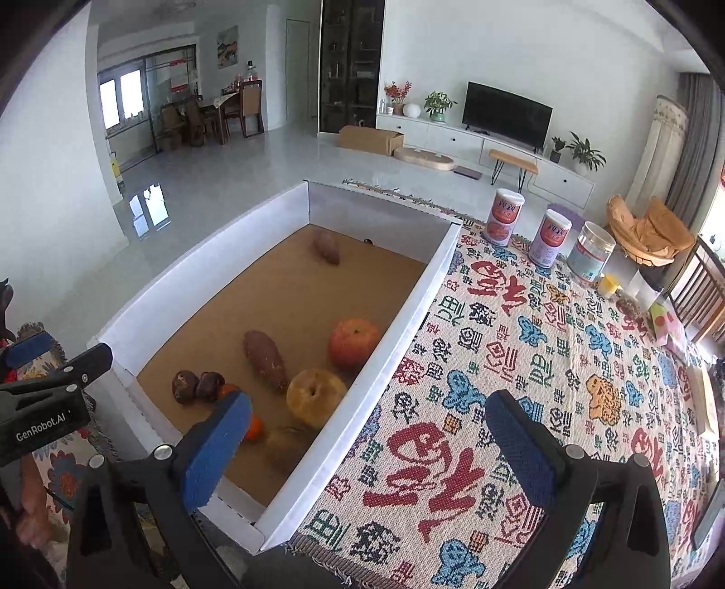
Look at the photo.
**Question:** How far off is the spot at column 486, row 383 from the spot at column 470, row 413 (cm)? Number only.
**Answer:** 5.1

**Question:** How far off is the spot at column 426, row 407 from the spot at column 478, row 104 (cm)? Number only.
**Answer:** 294.5

**Question:** How far off is the spot at column 224, row 167 from the spot at column 367, row 217 (cm)? Number only.
**Answer:** 272.8

**Question:** i need the depth for the spot at column 470, row 413
(in cm) Number only.
**Answer:** 30.8

**Question:** For the spot at column 224, row 167 and the spot at column 478, row 104, which is farther from the camera?
**Answer:** spot at column 224, row 167

**Question:** How much distance separates the camera from the spot at column 364, row 125 (cm)? Number only.
**Answer:** 267.7

**Question:** is the spot at column 367, row 217 nearer to camera compared to the spot at column 426, row 407
(yes/no)
**Answer:** no

**Question:** Estimate the distance between the camera and the spot at column 486, row 383. (in cm) Number only.
**Answer:** 33.5

